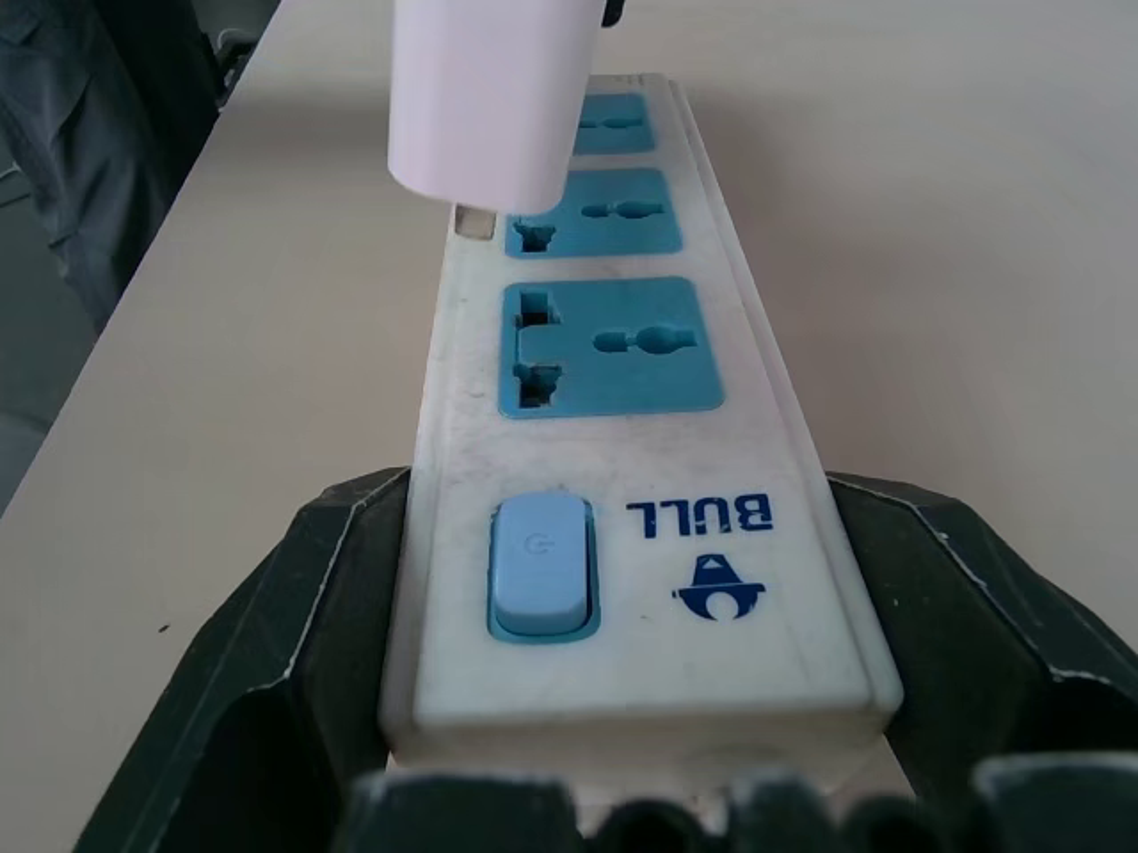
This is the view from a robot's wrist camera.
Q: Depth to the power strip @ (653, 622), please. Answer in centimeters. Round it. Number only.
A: 8
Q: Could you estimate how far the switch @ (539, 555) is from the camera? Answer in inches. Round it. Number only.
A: 3
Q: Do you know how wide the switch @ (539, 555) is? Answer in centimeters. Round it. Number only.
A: 1
